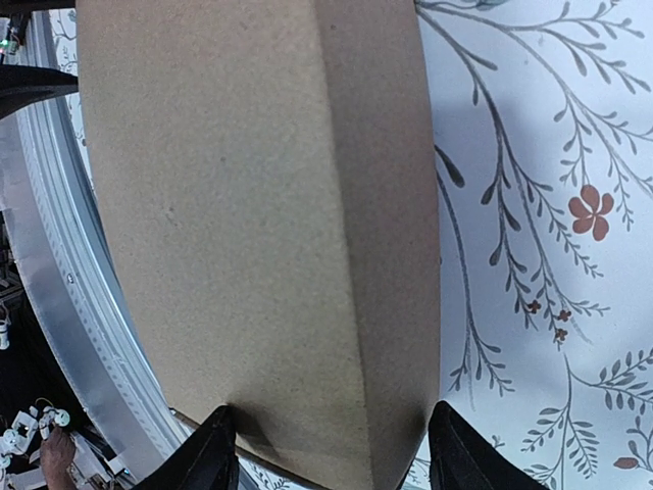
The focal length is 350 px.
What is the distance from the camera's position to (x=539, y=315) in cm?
8.9

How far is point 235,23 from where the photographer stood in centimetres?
5.0

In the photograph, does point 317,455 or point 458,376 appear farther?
point 458,376

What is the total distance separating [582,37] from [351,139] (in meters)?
0.071

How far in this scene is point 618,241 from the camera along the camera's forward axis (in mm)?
71

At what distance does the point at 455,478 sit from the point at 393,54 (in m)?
0.101

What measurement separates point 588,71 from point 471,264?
6.4 cm

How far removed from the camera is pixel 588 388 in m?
0.084

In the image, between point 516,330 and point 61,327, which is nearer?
point 516,330

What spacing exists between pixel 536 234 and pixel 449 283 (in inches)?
1.19

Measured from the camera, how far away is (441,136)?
0.089 meters

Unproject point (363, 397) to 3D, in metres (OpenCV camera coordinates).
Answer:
(0.007, 0.030, 0.062)

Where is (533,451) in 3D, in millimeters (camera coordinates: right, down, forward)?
(78, 79, 100)

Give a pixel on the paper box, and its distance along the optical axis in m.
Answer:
(235, 225), 0.064 m

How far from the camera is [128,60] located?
67mm

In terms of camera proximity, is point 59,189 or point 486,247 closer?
point 486,247

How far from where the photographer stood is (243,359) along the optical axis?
77 millimetres

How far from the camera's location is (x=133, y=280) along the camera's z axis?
0.093 metres
